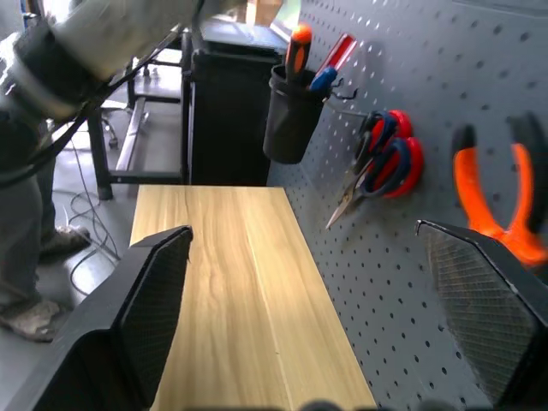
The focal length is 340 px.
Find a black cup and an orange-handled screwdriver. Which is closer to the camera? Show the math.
Black cup: pixel (293, 111), depth ≈ 41.9 cm
Orange-handled screwdriver: pixel (299, 44), depth ≈ 36.0 cm
Comparison: 36.0 < 41.9
Closer to the camera: orange-handled screwdriver
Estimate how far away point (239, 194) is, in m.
0.674
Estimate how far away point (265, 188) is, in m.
0.705
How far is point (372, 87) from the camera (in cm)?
38.2
